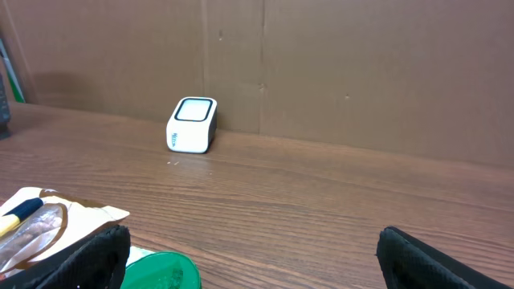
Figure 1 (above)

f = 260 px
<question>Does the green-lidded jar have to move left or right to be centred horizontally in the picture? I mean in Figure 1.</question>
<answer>right</answer>
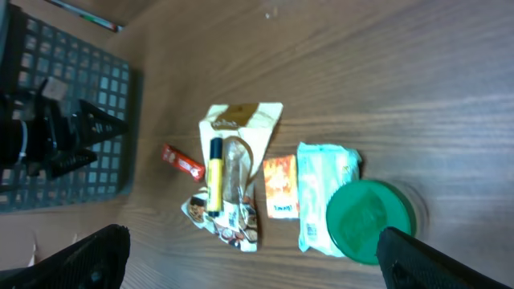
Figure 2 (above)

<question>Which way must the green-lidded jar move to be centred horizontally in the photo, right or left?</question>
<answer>left</answer>
